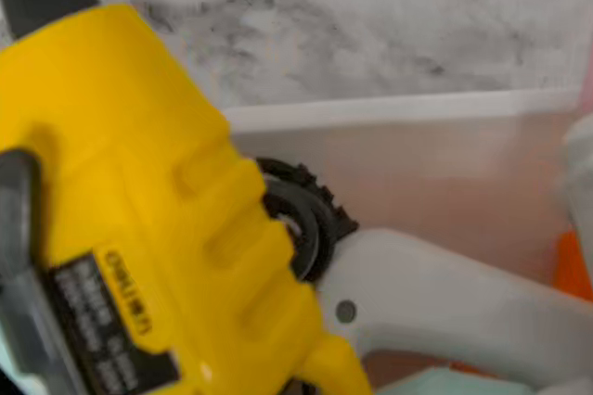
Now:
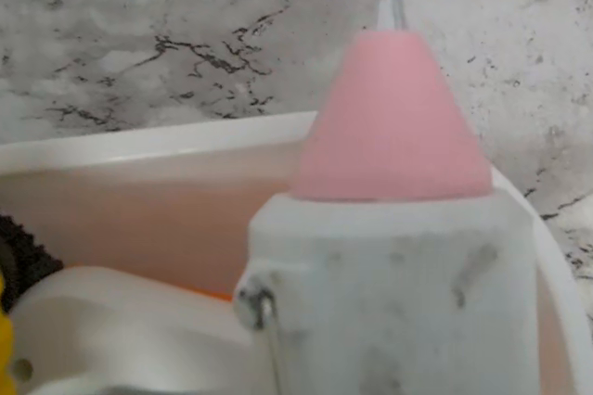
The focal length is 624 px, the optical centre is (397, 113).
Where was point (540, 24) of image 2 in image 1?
out of view
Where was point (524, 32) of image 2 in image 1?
out of view
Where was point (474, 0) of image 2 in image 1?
out of view
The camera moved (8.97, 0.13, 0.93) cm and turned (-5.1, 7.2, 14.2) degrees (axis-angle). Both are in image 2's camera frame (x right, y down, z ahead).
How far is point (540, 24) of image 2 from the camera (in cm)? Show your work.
In image 1: out of view, so can't triangulate
Depth ≈ 20.4 cm
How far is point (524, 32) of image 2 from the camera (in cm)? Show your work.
In image 1: out of view, so can't triangulate
Depth ≈ 20.3 cm
